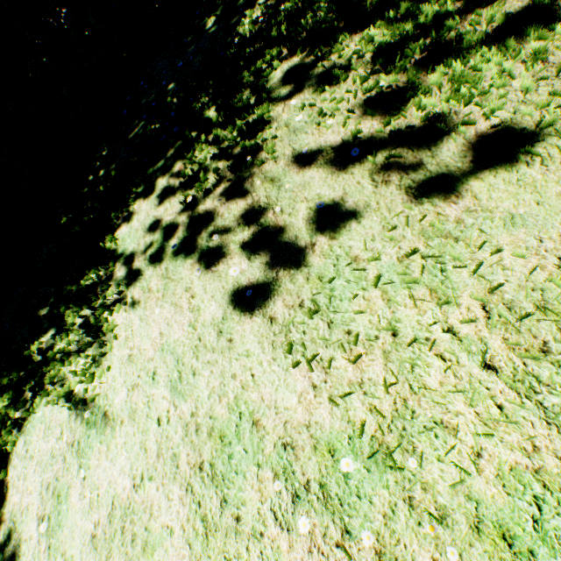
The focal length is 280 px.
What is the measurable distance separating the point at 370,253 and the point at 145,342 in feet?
8.33

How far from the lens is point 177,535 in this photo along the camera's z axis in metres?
2.10

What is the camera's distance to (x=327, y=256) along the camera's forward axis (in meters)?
2.41

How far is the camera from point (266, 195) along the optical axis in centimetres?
300

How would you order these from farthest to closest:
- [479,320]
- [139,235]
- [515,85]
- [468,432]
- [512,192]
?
1. [139,235]
2. [515,85]
3. [512,192]
4. [479,320]
5. [468,432]

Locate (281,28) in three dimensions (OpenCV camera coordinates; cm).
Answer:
(2, -351, 391)

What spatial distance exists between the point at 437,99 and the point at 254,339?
2619mm

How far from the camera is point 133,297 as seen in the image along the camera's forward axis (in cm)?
353

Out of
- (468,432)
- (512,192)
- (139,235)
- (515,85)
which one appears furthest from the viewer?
(139,235)

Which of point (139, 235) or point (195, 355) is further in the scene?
point (139, 235)

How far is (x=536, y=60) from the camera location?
2139 millimetres

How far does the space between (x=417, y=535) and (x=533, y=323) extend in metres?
1.32

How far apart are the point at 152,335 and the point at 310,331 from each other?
73.6 inches

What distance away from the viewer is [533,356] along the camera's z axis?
1556mm

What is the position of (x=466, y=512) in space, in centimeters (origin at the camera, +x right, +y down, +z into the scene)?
(95, 118, 143)

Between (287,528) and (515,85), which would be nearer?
(287,528)

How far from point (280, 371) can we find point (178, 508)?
1321 mm

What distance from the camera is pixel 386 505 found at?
1599mm

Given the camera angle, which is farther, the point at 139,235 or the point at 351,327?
the point at 139,235

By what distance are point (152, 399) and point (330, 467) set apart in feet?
5.95

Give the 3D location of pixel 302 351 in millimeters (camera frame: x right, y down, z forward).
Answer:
(175, 559, 2195)

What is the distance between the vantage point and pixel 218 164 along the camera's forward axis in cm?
363

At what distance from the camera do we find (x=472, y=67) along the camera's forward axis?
236cm
